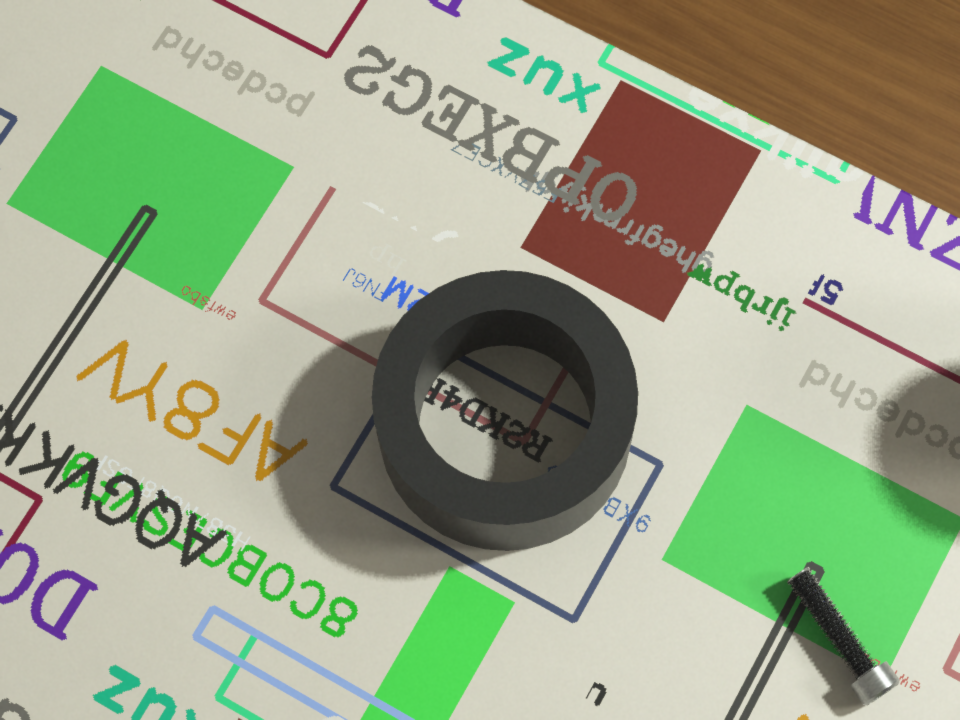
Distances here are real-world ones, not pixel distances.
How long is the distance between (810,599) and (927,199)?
106.1 cm

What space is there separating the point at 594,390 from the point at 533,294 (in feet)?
0.161

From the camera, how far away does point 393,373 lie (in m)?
0.850

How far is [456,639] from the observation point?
0.863 meters

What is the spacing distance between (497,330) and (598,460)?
83mm

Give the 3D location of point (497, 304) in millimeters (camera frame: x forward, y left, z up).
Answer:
(859, -7, 24)

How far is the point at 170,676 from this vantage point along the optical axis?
33.84 inches

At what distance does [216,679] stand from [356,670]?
0.196 ft

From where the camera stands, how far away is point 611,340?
853mm

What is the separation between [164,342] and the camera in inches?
35.69

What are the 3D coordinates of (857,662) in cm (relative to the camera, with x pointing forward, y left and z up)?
(84.5, -15.8, -12.7)

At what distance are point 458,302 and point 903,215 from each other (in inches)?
8.48

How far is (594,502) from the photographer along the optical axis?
853 millimetres

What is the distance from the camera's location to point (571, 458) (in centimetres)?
83.7

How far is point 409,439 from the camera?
2.759 feet

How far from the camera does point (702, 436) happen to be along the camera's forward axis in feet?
2.918

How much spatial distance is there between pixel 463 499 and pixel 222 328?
0.495ft

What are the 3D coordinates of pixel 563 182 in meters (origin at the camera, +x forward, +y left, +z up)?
(0.928, -0.038, 0.082)
